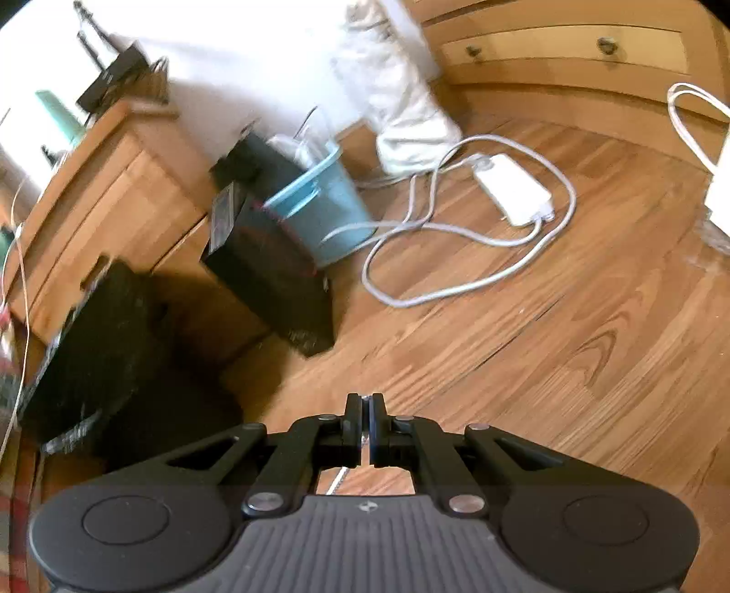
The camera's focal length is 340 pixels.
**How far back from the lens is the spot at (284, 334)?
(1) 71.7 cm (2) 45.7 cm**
2

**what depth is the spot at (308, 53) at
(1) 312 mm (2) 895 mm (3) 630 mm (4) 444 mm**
3

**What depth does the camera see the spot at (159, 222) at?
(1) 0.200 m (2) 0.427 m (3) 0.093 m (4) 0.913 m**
2

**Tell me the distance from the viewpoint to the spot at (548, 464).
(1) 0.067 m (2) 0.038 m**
1

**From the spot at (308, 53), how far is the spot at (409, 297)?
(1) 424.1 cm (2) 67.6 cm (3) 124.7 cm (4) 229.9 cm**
2

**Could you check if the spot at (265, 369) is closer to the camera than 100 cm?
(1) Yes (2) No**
1

